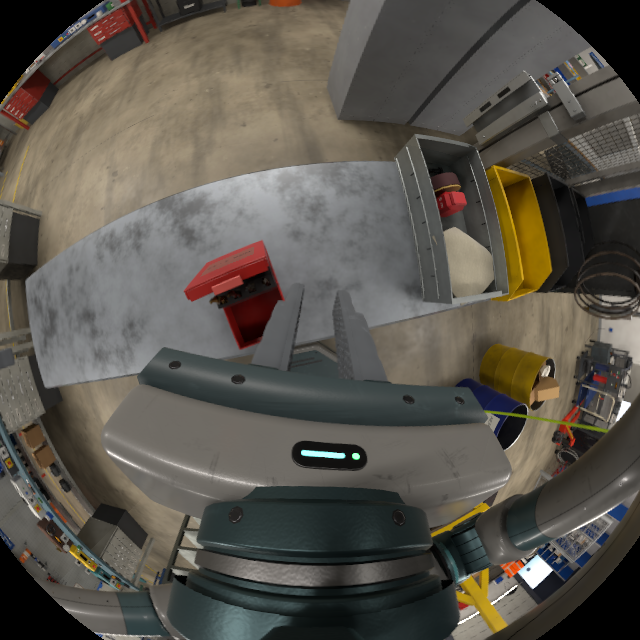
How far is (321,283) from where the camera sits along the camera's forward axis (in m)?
0.486

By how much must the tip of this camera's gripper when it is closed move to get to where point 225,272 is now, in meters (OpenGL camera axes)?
(-0.115, 0.040, -0.058)

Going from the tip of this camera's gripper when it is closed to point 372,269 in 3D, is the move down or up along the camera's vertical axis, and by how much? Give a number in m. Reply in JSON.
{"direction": "up", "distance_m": 0.093}

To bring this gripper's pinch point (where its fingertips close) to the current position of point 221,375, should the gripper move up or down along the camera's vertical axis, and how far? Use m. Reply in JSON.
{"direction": "down", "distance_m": 0.037}

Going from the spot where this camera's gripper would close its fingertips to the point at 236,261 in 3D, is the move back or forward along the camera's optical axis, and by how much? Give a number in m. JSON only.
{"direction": "forward", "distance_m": 0.092}

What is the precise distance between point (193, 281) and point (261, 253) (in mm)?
104

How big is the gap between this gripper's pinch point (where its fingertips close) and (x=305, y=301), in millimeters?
281

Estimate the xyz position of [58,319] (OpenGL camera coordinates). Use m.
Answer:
(-0.797, 0.002, -0.382)

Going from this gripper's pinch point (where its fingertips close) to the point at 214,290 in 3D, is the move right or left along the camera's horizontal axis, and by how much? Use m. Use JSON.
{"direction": "left", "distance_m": 0.130}

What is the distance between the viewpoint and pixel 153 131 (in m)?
1.099

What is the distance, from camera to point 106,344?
1.388 ft

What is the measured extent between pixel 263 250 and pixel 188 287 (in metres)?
0.114

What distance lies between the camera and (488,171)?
40.8 centimetres

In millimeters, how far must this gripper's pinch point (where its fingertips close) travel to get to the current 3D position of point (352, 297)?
302

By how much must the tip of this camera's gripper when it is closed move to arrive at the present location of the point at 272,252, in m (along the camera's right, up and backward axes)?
(-0.098, 0.122, -0.258)

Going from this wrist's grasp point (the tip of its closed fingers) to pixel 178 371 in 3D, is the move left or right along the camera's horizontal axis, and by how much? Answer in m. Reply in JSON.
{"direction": "left", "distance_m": 0.046}

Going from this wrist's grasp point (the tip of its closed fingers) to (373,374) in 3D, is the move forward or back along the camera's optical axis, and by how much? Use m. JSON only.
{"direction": "back", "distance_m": 0.105}

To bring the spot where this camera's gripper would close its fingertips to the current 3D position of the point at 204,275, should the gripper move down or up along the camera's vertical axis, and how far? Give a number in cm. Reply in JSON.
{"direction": "up", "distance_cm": 4.3}

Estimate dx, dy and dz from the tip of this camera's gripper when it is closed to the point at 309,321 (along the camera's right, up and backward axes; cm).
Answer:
(-2.1, -2.2, -28.4)

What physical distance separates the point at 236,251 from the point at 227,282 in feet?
0.469
